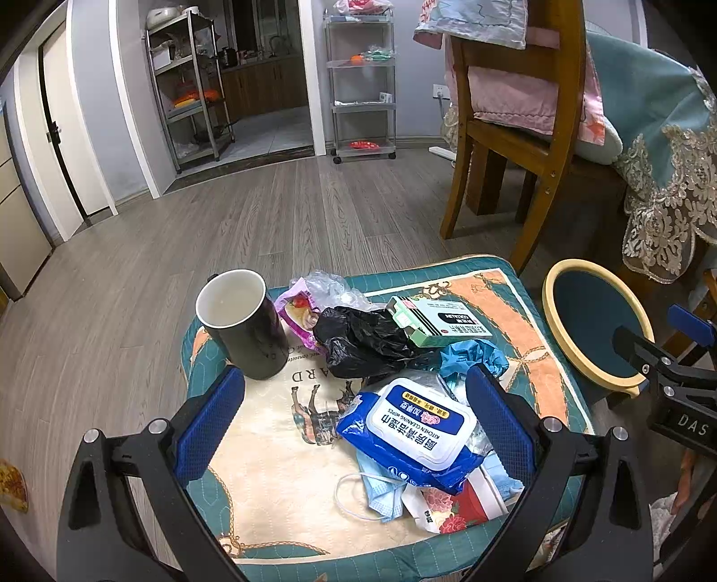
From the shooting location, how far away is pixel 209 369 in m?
0.32

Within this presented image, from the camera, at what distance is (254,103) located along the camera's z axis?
8.166ft

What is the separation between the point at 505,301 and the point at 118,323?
1081mm

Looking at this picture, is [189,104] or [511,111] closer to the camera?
[511,111]

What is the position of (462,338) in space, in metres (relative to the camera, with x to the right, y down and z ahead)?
(0.115, 0.049, 0.280)

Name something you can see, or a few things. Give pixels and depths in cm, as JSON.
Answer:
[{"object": "mug", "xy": [242, 325], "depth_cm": 24.1}, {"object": "patterned cushion", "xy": [529, 314], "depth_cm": 35.0}]

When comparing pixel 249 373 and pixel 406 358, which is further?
pixel 249 373

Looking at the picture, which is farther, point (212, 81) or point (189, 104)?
point (212, 81)

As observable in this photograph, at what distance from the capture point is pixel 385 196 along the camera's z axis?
107.8cm

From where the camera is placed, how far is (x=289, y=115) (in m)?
2.56

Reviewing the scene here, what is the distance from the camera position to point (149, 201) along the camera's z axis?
4.499ft

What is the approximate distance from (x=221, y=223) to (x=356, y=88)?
1016 millimetres

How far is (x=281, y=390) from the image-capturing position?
307 millimetres

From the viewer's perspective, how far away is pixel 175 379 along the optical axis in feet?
1.82

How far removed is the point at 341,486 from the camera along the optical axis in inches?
9.01

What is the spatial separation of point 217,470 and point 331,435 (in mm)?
140

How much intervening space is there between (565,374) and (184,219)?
144.1 cm

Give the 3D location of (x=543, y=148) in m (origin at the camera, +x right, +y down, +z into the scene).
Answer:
(0.379, -0.292, 0.402)
